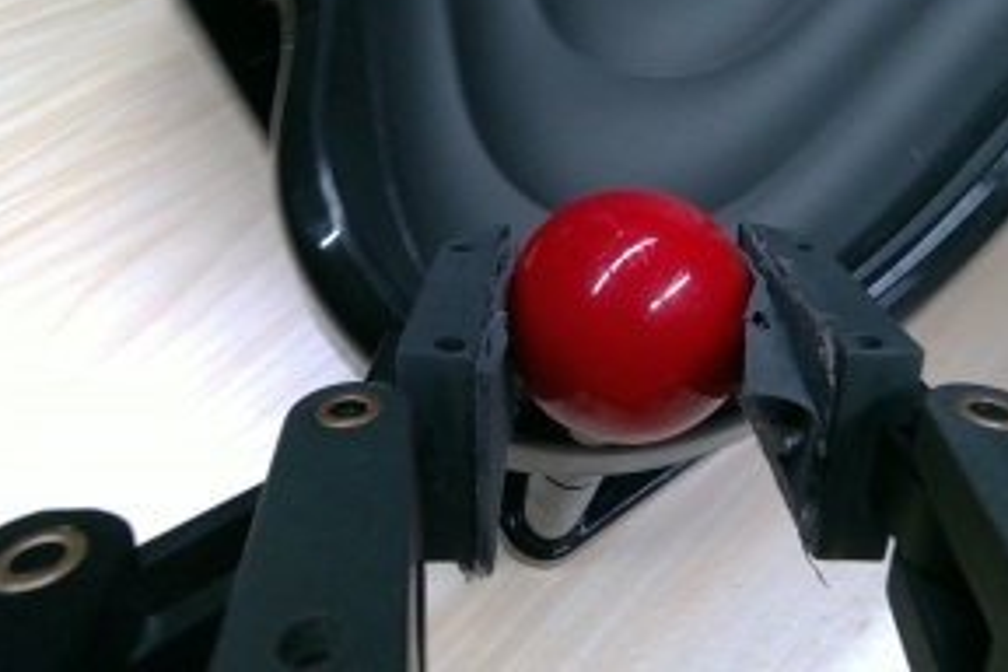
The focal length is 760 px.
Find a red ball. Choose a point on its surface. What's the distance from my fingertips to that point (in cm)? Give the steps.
Where the fingertips would meet: pixel (623, 302), depth ≈ 11.4 cm
Red ball: pixel (628, 295), depth ≈ 9.0 cm
Forward = object depth - fingertip depth = 9.0 - 11.4 = -2.4 cm
Right of the fingertips ≈ -0.1 cm
Down from the fingertips ≈ -0.2 cm
Distance = √(forward² + right² + down²) = √((-2.4)² + (-0.1)² + (-0.2)²) = 2.4 cm
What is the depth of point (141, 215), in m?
0.255
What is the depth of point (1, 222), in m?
0.249
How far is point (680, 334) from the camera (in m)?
0.090
